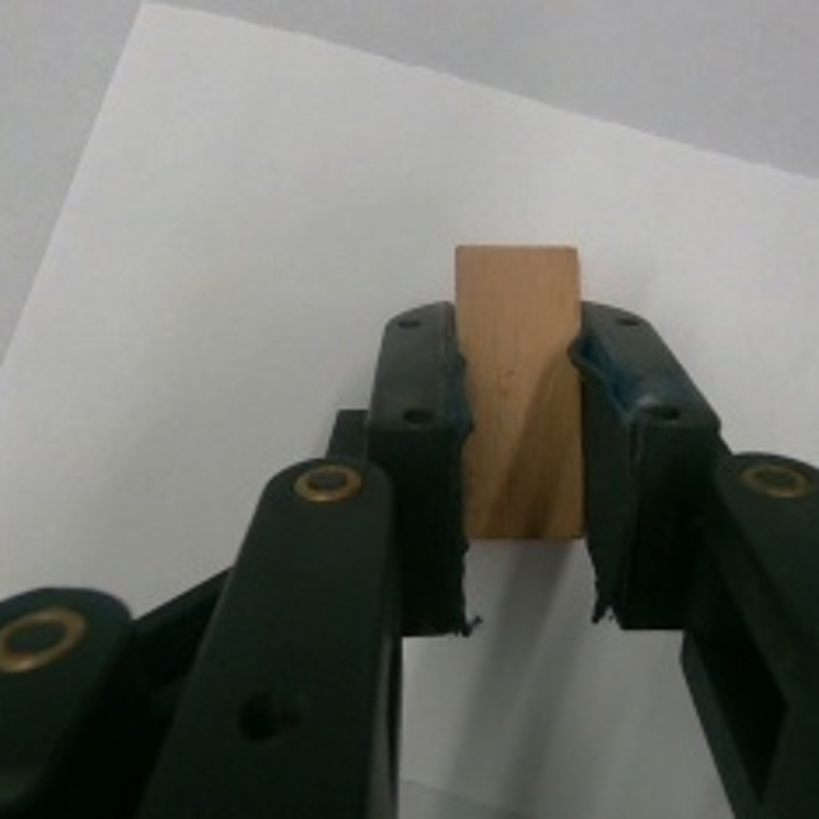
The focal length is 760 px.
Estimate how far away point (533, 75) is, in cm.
11.9
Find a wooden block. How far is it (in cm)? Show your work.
Position in the image: (516, 281)
Opposite edges: (517, 249), (522, 536)
Span in the image = √((522 - 517)² + (536 - 249)²) = 287 px
Actual span ≈ 3.8 cm
Distance = focal length × actual span / span in the image = 760 × 3.8 / 287 = 10.1 cm
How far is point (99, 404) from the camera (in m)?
0.113
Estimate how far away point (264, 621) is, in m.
0.059
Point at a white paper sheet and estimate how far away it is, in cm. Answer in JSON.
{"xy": [299, 166], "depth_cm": 11.7}
